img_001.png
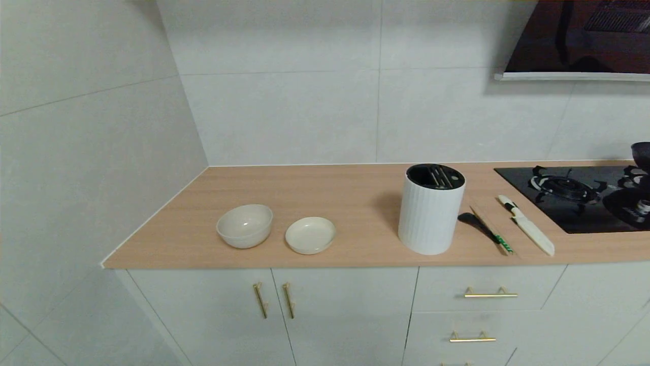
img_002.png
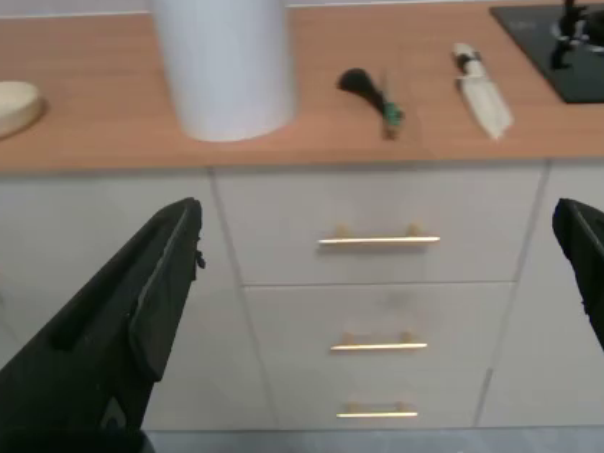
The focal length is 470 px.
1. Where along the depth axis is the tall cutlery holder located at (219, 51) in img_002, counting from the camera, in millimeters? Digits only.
461
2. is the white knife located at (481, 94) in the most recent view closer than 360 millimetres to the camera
No
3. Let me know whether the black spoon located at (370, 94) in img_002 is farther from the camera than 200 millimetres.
Yes
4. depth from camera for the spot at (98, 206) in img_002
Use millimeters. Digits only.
590
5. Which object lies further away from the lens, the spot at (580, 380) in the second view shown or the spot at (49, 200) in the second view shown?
spot at (580, 380) in the second view shown
